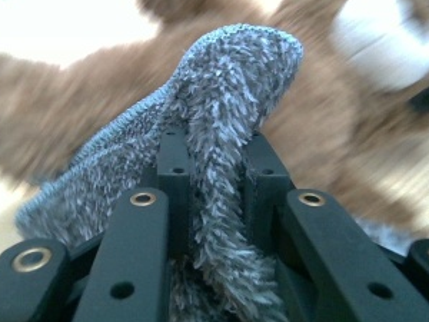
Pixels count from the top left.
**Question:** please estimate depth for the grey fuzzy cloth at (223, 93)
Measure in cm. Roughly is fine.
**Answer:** approx. 10cm

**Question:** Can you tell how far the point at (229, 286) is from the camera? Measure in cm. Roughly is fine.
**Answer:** approx. 8cm

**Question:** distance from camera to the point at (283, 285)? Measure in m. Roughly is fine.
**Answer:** approx. 0.08m

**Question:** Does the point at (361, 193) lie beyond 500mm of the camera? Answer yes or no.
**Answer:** no

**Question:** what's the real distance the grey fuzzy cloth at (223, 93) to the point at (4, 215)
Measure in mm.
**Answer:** approx. 186mm

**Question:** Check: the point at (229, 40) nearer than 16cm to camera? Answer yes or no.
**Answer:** yes

